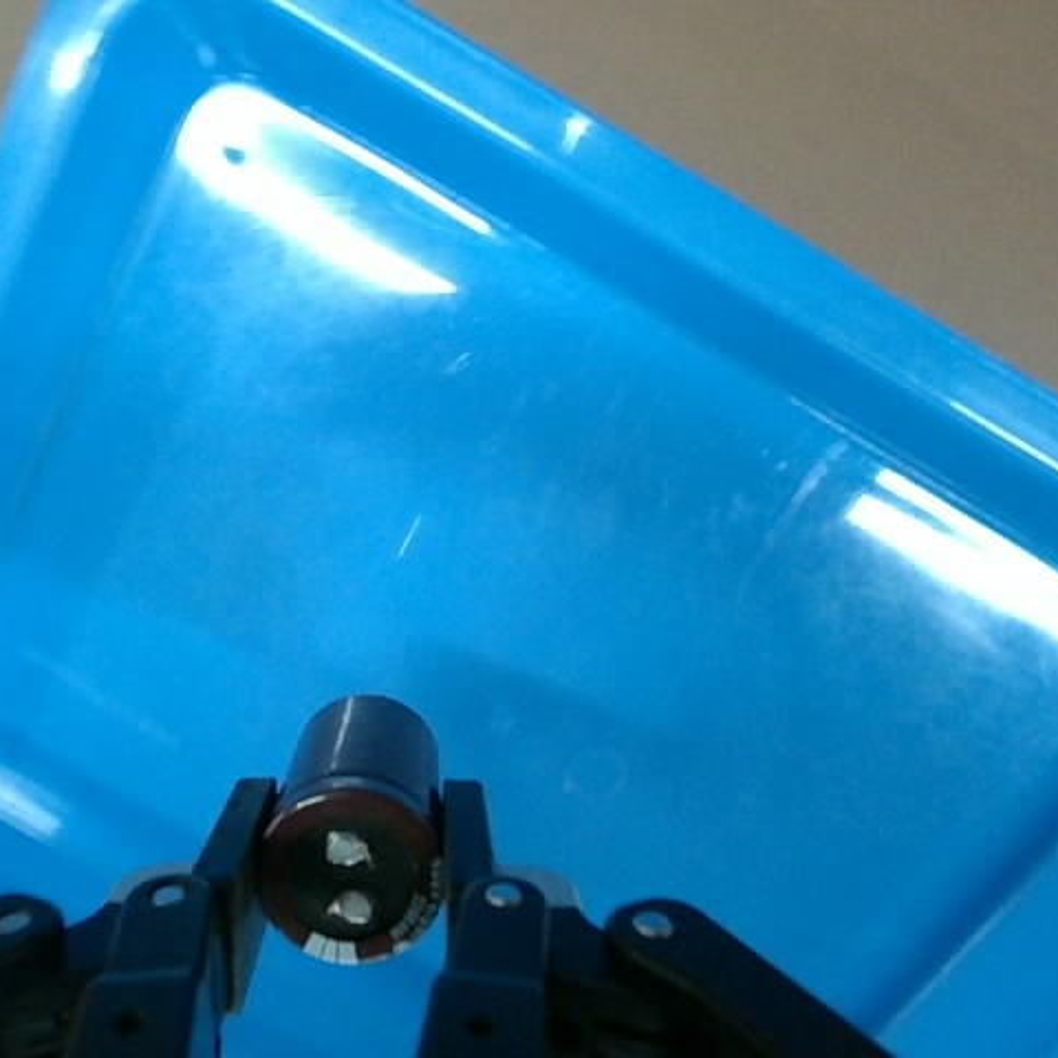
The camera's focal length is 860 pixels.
Q1. Is the capacitor or is the blue tray the farther one from the camera?
[A] the blue tray
[B] the capacitor
A1. A

Q2. Ignore everything else; how wide is the capacitor?
[A] 28 mm
[B] 118 mm
[C] 13 mm
[D] 57 mm
A2. A

Q3. Looking at this picture, how long is the capacitor?
[A] 47 mm
[B] 27 mm
A3. A

Q4. What's the straight distance from the capacitor at pixel <351, 849> over to the blue tray at pixel <342, 373>?
[A] 118 mm
[B] 300 mm
[C] 477 mm
[D] 188 mm
A4. A

